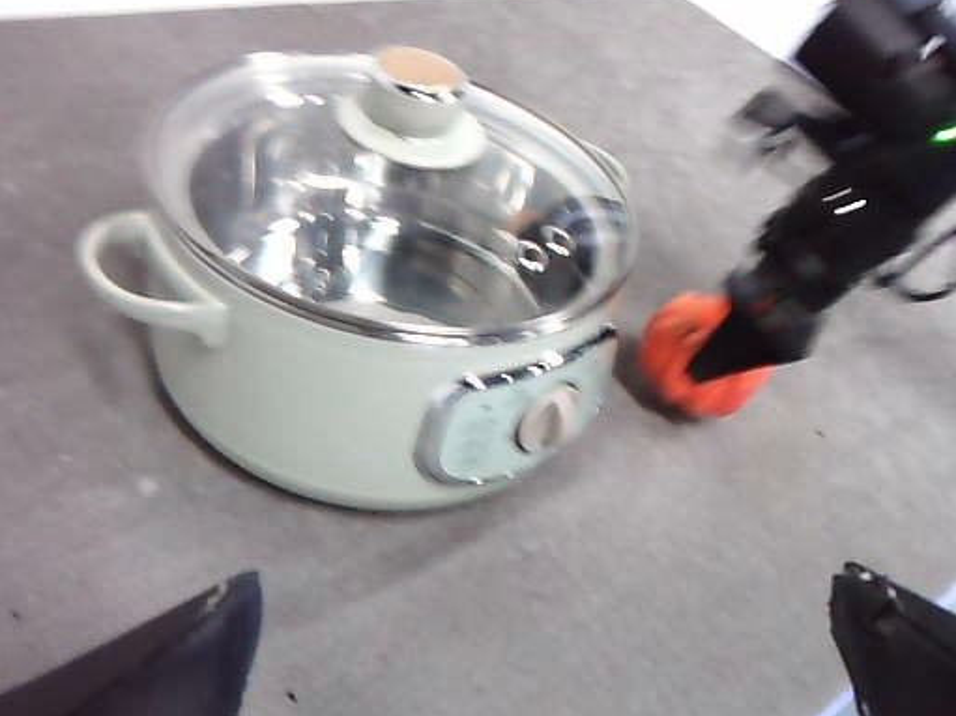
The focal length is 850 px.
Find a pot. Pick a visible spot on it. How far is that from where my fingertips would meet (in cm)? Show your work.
Where the fingertips would meet: at (549, 594), depth: about 13.3 cm
Pot: at (360, 331), depth: about 34.5 cm
Ahead = object depth - fingertip depth = 34.5 - 13.3 = 21.2 cm
Right of the fingertips: about -7.7 cm
Down from the fingertips: about -6.4 cm
Distance = sqrt(ahead^2 + right^2 + down^2) = sqrt(21.2^2 + (-7.7)^2 + (-6.4)^2) = 23.4 cm
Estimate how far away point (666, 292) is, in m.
0.669
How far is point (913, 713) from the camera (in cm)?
11.0
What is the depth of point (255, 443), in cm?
40.9
